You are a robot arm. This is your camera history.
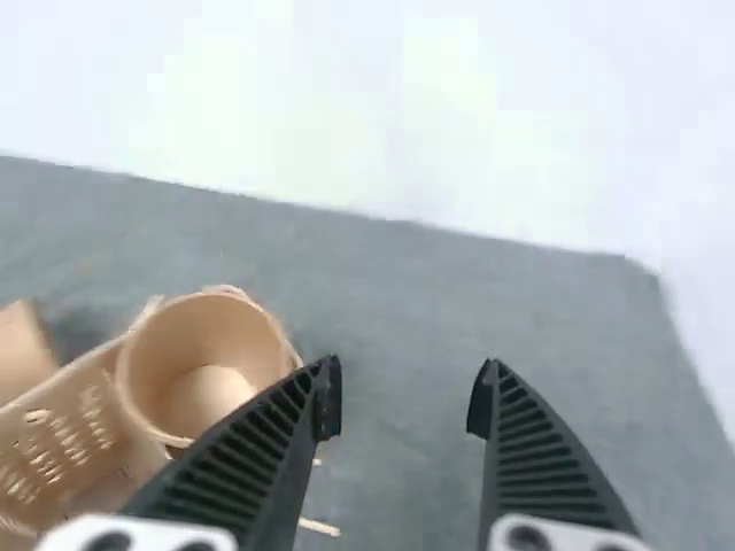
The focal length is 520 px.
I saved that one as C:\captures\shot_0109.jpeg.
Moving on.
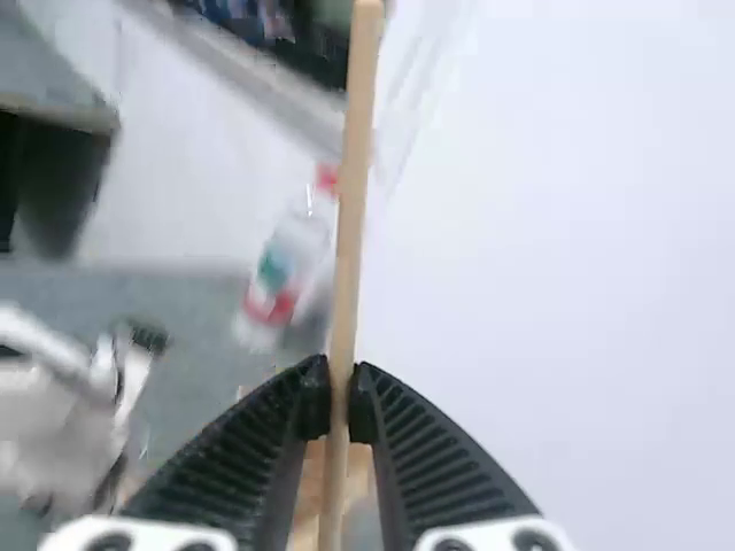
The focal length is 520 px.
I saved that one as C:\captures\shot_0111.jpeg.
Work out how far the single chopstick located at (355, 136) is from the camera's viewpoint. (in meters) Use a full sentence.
The photo places the single chopstick located at (355, 136) at a depth of 0.114 metres.

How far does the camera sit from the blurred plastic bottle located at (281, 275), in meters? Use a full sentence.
The distance between the lens and the blurred plastic bottle located at (281, 275) is 0.588 metres.

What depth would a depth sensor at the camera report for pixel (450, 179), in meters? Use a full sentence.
Seen from the camera, pixel (450, 179) lies at a depth of 0.547 metres.

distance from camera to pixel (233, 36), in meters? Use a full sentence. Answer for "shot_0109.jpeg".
Relative to the camera, pixel (233, 36) sits at a depth of 0.495 metres.

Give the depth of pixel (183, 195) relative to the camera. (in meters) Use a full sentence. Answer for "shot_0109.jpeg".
The scene depth at pixel (183, 195) is 0.551 metres.

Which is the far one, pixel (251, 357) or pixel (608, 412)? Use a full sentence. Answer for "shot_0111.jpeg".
Of the two, pixel (251, 357) and pixel (608, 412), the farther is pixel (251, 357).

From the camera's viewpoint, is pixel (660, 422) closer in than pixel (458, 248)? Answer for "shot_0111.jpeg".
yes

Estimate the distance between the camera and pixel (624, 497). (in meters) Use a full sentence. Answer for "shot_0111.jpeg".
Pixel (624, 497) lies at roughly 0.438 metres from the camera.

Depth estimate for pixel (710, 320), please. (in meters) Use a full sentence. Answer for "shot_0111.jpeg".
From the lens, pixel (710, 320) is about 0.407 metres away.

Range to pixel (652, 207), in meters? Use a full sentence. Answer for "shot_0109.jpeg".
Seen from the camera, pixel (652, 207) lies at a depth of 0.600 metres.

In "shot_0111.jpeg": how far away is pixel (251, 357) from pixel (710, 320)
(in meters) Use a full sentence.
Pixel (251, 357) lies at a distance from pixel (710, 320) of about 0.458 metres.

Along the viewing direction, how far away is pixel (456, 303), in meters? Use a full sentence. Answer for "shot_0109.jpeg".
From where the picture was taken, pixel (456, 303) is about 0.507 metres away.

